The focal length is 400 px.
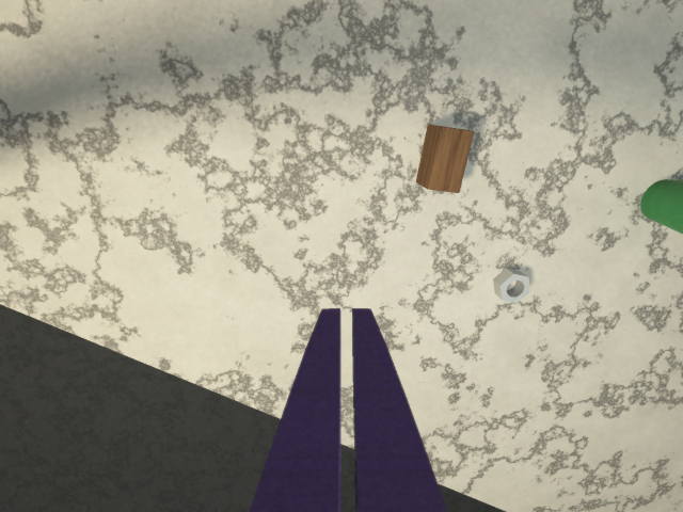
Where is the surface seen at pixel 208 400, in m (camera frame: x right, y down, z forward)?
(-0.492, 0.536, 1.485)

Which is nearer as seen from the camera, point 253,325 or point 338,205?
point 338,205

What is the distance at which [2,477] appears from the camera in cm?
148.8

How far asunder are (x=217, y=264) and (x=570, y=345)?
514 millimetres

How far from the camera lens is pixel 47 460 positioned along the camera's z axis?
1487 mm

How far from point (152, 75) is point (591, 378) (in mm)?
720

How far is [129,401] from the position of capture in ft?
4.737

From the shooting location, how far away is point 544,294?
555 millimetres

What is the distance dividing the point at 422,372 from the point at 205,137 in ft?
1.378

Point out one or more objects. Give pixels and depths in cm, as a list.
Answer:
- block [444,158]: 42.4 cm
- nut [517,288]: 53.6 cm

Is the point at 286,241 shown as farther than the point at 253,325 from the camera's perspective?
No

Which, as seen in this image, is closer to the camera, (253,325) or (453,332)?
(253,325)

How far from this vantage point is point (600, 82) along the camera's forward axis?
1.515 ft

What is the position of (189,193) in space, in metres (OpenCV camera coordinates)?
(-0.169, -0.070, 0.447)

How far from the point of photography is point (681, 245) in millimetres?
555

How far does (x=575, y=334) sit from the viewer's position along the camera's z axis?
1.923 ft

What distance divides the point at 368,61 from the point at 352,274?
9.62 inches

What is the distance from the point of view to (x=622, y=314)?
0.584m
